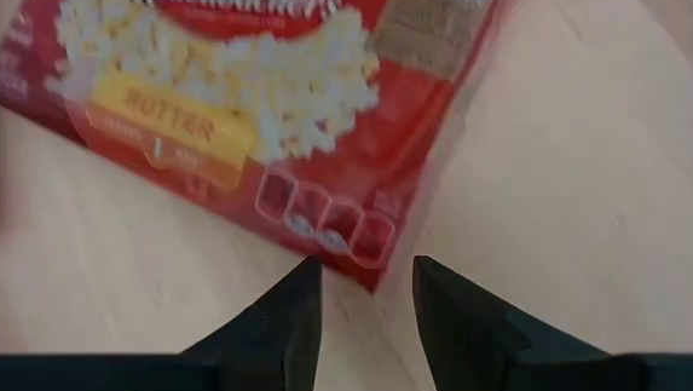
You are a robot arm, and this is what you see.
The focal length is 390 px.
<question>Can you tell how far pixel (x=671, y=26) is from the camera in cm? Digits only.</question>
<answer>11.3</answer>
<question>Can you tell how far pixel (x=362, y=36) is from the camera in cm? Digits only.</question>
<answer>11.2</answer>
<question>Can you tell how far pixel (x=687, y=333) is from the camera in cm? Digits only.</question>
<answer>10.4</answer>
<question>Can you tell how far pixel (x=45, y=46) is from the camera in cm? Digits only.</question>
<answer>13.2</answer>
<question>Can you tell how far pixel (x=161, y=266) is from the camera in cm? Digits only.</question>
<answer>13.4</answer>
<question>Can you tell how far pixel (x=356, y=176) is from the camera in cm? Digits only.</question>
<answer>10.8</answer>
